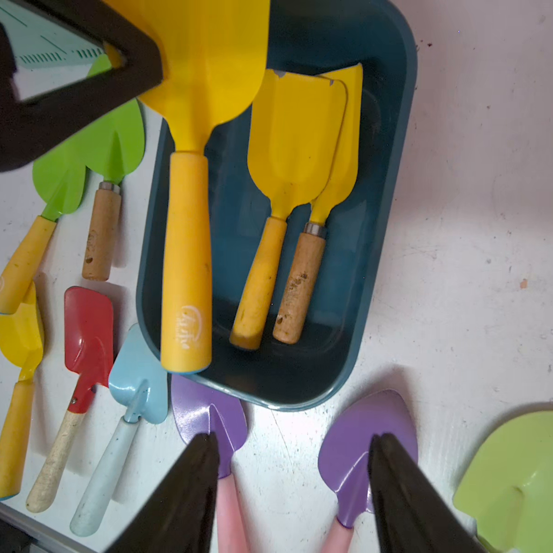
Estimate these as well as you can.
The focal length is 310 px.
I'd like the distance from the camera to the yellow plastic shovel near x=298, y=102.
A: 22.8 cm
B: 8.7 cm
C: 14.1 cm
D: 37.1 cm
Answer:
A
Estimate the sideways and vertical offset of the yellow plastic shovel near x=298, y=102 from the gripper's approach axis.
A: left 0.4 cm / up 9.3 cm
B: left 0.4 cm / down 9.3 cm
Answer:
A
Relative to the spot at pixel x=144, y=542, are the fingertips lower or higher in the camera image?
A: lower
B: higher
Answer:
B
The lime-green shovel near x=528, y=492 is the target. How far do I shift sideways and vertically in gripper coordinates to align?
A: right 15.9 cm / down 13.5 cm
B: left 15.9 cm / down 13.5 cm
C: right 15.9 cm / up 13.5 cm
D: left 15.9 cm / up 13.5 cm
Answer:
A
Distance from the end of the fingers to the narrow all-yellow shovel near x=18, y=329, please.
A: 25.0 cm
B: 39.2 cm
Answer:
B
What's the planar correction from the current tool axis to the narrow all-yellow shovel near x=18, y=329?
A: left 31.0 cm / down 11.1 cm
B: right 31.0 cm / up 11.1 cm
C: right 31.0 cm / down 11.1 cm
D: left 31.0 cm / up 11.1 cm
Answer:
A
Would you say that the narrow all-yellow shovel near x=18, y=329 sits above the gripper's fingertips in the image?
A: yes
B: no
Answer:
A
